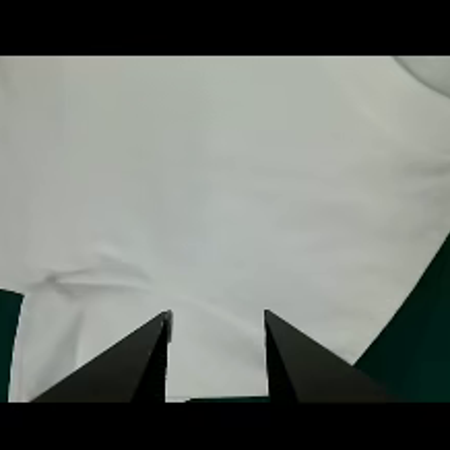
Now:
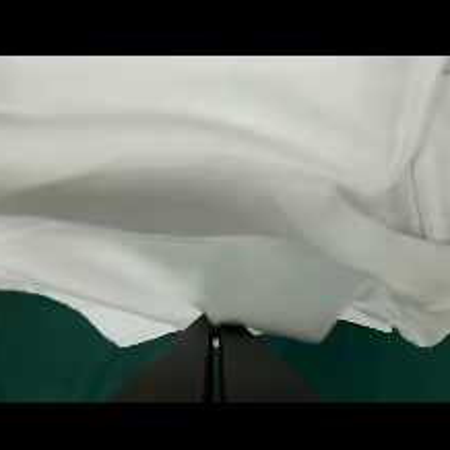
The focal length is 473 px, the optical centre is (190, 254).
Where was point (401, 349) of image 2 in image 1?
out of view
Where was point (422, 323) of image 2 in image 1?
out of view
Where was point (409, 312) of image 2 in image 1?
out of view
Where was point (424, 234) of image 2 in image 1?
out of view
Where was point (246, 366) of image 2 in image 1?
on the gripper
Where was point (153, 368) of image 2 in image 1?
on the gripper
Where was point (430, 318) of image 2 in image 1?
out of view
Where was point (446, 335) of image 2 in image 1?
out of view
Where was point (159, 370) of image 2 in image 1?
on the gripper
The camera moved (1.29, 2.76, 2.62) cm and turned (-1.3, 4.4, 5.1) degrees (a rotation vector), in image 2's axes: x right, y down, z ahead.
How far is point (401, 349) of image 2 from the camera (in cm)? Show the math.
Match in image 1: out of view, so can't triangulate
Depth by eye ≈ 31.7 cm
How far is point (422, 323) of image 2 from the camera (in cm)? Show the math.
Match in image 1: out of view, so can't triangulate
Depth by eye ≈ 30.4 cm
